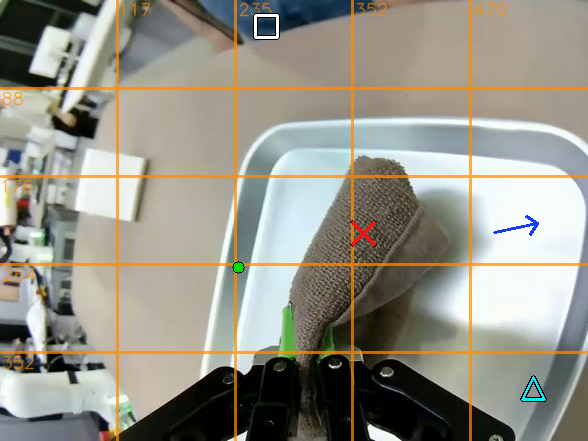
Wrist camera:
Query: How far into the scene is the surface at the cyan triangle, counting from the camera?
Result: 15 cm
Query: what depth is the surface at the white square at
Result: 43 cm
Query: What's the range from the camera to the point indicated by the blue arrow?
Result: 16 cm
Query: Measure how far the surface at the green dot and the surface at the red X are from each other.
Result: 22 cm
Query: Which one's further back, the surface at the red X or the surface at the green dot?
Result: the surface at the green dot
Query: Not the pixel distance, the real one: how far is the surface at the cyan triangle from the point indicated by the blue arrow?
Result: 10 cm
